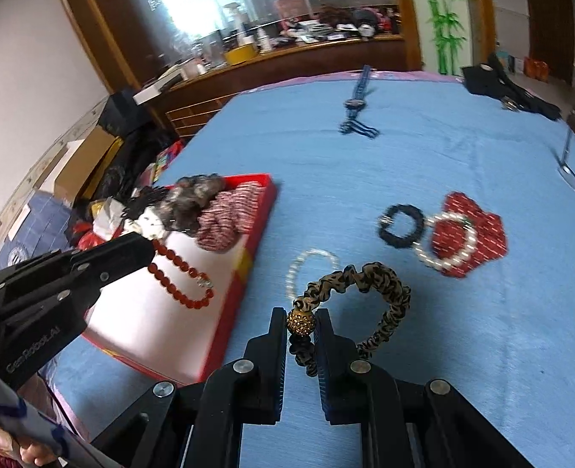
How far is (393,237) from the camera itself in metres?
0.241

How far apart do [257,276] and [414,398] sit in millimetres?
218

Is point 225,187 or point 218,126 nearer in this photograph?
point 225,187

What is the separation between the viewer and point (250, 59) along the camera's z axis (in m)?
0.731

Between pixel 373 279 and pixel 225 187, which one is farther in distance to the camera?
pixel 225 187

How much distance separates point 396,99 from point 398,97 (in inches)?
0.59

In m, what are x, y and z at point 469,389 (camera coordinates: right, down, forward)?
(0.139, 0.117, 0.136)

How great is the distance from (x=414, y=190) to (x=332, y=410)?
0.276m

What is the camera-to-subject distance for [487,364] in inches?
5.58

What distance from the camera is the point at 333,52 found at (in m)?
0.646

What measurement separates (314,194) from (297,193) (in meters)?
0.024

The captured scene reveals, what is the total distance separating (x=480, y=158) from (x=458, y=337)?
261 mm

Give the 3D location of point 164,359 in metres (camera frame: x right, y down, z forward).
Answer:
(-0.131, 0.130, 0.229)

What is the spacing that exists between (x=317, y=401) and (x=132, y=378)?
0.697 ft

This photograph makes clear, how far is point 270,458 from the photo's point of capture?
0.149 meters

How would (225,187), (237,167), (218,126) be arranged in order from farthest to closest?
(218,126) > (237,167) > (225,187)

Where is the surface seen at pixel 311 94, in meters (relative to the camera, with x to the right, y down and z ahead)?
(0.053, -0.328, 0.546)

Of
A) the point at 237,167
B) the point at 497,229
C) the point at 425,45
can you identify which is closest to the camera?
the point at 497,229

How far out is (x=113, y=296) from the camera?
0.313m

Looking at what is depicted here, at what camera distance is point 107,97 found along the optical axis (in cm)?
112.7

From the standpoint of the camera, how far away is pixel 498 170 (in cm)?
25.7

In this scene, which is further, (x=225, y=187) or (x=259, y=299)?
(x=225, y=187)

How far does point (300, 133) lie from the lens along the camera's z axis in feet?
1.427
